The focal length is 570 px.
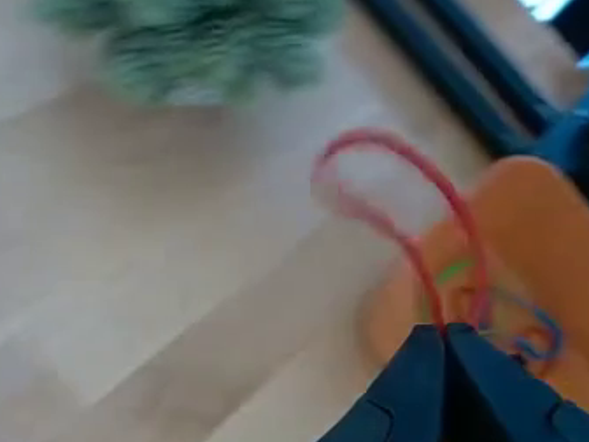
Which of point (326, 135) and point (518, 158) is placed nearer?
point (518, 158)

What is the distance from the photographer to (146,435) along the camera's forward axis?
0.271 meters

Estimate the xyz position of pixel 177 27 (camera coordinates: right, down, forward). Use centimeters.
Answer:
(-4.7, -7.9, 24.7)

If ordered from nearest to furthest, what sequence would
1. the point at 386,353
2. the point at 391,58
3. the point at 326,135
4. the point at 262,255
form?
the point at 386,353
the point at 262,255
the point at 326,135
the point at 391,58

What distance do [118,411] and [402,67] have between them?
0.301 meters

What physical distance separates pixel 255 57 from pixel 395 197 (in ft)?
0.492

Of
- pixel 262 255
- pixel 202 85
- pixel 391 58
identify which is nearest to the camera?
pixel 202 85

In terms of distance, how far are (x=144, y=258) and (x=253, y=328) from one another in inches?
2.63

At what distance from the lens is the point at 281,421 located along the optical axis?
292 millimetres

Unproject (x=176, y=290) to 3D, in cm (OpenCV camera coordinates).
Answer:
(-6.0, 3.6, 30.4)

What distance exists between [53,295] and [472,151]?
29.1cm

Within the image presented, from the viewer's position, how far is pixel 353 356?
0.319m

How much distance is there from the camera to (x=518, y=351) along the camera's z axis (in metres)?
0.349

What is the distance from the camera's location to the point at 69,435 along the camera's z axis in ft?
0.859

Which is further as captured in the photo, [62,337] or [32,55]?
[32,55]

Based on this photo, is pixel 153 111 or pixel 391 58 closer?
pixel 153 111

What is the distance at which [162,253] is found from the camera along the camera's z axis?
310 millimetres

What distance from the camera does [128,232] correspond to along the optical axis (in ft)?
1.013

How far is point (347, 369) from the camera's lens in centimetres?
31.5

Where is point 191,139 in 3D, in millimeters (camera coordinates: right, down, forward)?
(-58, -47, 343)

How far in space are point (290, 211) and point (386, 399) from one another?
0.901ft

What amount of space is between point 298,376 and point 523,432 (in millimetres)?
252

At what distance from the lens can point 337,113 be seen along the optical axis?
386 millimetres
